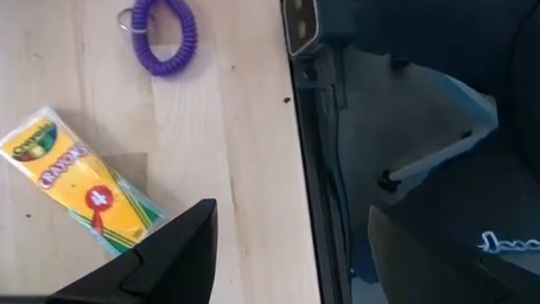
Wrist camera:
Query: How far off is the yellow crayon packet from whoever took this picture? Use meters.
Result: I'd say 0.217 metres.
Query: Say whether the purple coil is less than 0.1 metres from the pincer tips. Write 1 for yes and 0 for no.
Result: 0
Query: So is the yellow crayon packet left of the fingers, or right of them?
Result: My answer: left.
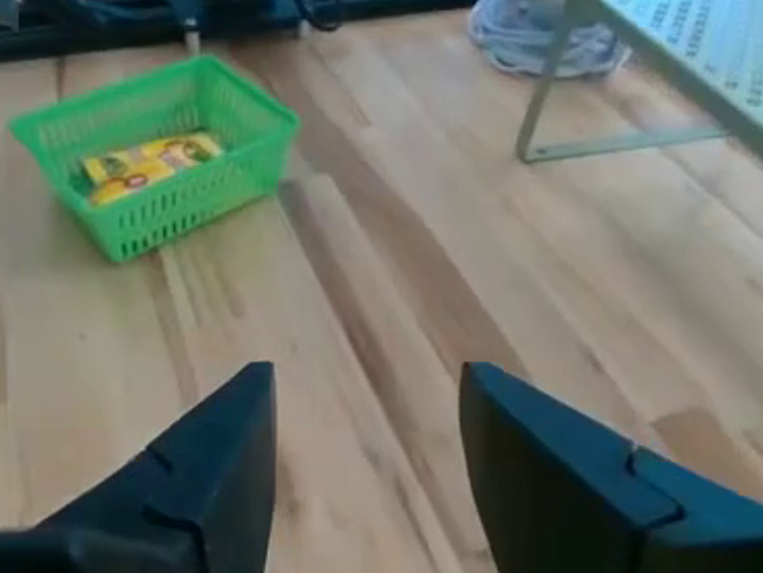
Query: How far off is the green basket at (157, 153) from whoever took this picture? Use meters.
Result: I'd say 0.458 metres.
Query: So is the green basket left of the fingers, or right of them?
Result: My answer: left.
